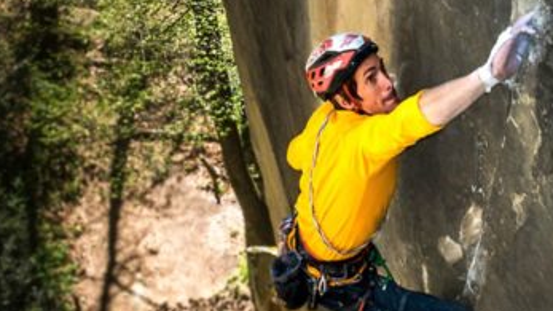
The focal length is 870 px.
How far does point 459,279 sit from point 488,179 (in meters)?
0.57

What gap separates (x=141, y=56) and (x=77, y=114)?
16.1 feet

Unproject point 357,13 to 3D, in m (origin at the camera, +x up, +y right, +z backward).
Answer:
(0.63, 0.37, -3.92)

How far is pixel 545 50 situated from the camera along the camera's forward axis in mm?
2521

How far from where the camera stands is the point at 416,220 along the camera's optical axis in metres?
3.66

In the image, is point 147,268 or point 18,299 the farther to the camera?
point 147,268

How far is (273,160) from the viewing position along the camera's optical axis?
6.25m

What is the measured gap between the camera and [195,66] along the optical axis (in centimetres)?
684

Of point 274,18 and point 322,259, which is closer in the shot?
point 322,259

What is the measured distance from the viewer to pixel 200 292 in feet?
41.0

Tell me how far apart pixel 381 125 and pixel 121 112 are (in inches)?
226

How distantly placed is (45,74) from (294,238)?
9184 mm

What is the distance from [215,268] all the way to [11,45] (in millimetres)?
4503

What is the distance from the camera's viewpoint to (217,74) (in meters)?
6.92

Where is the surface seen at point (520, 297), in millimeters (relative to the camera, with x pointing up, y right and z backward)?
(-486, 837, -2910)

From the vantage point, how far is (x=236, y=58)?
6428 millimetres

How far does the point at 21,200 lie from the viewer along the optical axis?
12464mm

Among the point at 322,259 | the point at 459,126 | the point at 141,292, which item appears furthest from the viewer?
the point at 141,292

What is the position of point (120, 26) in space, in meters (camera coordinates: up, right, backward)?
(0.99, -1.20, -6.88)

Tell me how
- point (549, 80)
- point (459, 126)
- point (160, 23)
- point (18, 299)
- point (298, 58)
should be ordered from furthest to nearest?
1. point (18, 299)
2. point (160, 23)
3. point (298, 58)
4. point (459, 126)
5. point (549, 80)

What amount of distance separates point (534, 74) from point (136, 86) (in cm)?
542

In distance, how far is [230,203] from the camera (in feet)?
42.5

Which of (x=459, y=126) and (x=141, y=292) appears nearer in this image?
(x=459, y=126)
